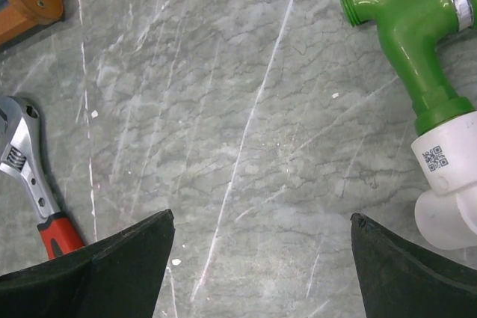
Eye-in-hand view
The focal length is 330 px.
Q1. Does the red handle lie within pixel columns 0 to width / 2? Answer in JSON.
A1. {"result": "yes"}

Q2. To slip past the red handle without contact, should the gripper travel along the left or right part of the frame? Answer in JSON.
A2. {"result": "right"}

